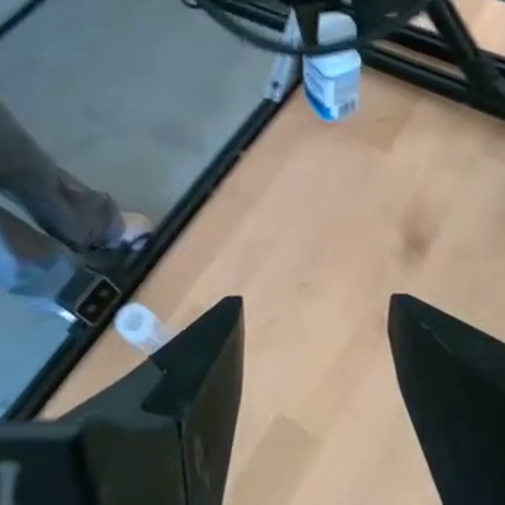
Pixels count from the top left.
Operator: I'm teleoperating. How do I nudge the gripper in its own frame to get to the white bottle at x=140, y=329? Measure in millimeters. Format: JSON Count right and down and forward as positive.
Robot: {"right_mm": -134, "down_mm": 166, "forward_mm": 266}
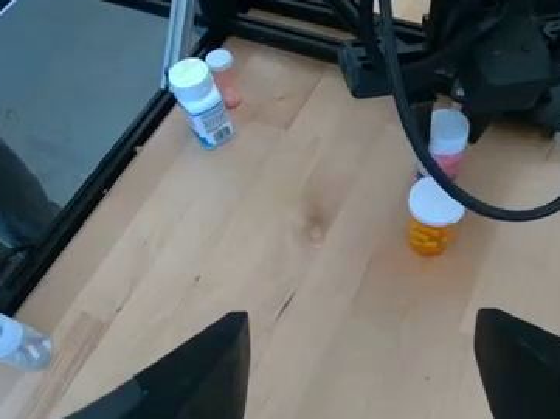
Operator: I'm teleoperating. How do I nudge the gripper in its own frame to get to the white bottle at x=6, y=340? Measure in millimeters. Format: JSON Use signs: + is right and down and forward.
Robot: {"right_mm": -257, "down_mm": 147, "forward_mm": 241}
